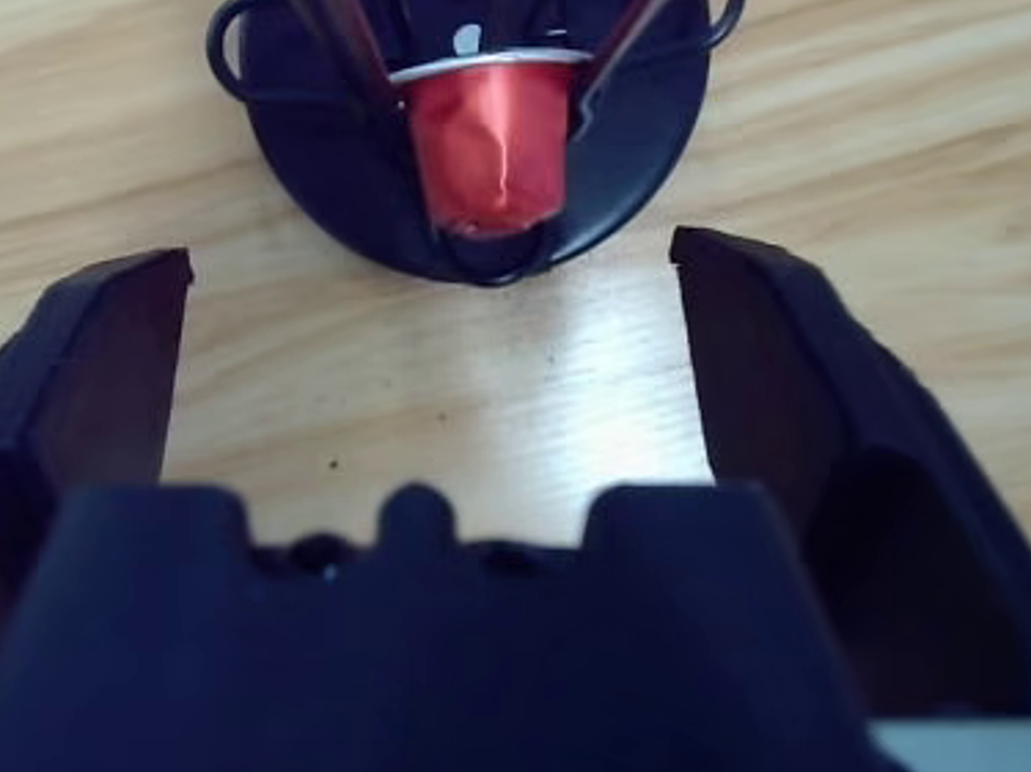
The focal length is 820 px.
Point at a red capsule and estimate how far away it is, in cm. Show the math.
Pixel: (488, 141)
Endpoints: (484, 53), (532, 228)
Apparent span = sqrt((532 - 484)**2 + (228 - 53)**2) = 181 px
Real span ~ 3.0 cm
Distance from the camera = focal length * real span / apparent span = 820 * 3.0 / 181 = 13.6 cm
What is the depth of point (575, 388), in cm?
20.0
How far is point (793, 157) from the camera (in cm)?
19.7
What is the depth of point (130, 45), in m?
0.204
